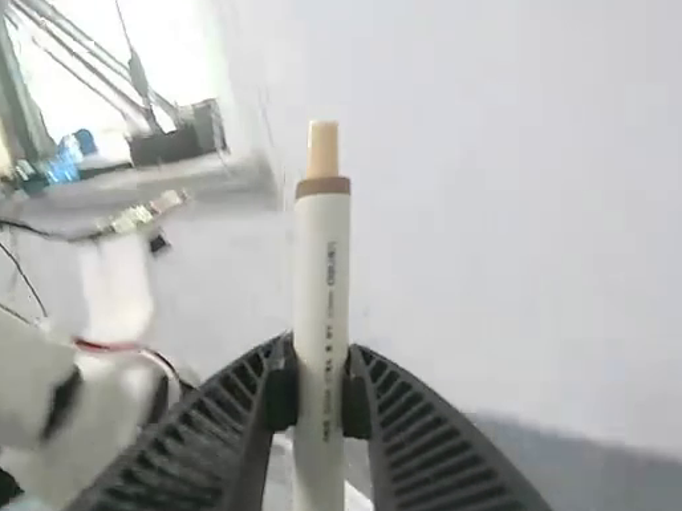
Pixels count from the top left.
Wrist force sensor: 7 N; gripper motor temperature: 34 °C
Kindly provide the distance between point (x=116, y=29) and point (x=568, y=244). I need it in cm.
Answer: 94.0 cm
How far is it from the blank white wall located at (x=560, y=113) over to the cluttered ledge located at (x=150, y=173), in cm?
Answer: My estimate is 56.3 cm.
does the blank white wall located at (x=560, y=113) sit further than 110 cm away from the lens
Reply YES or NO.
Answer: NO
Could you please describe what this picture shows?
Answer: A dark, ridged gripper holds a slim white pen-like object upright in front of a pale wall, with a bright window and a cluttered ledge at the upper left.
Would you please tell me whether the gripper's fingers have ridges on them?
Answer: Yes, they do.
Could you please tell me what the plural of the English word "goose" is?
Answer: The plural of "goose" is "geese".
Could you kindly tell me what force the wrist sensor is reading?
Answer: 7 N
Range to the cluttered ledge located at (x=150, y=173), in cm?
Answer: The depth is 81.7 cm.
